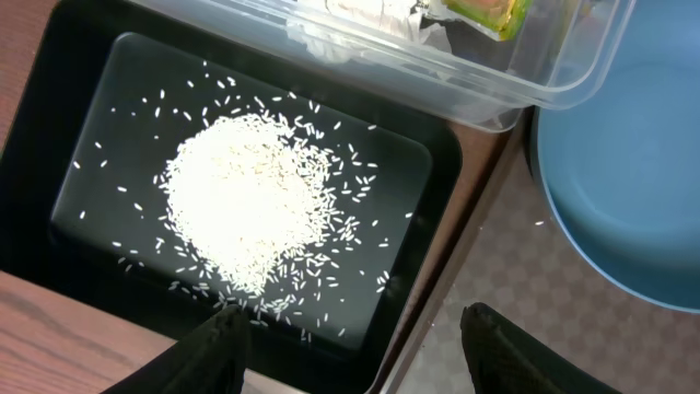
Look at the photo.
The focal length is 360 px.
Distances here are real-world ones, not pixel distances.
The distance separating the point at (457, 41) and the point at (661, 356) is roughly 26.7 cm.
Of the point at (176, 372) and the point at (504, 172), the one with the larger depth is the point at (504, 172).
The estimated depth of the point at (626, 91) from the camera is 24.7 cm.
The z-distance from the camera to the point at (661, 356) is 25.2 cm.
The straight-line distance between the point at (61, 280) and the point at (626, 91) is 42.5 cm.
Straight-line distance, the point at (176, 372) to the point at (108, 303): 24.4 cm.
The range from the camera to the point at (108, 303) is 25.4 cm.
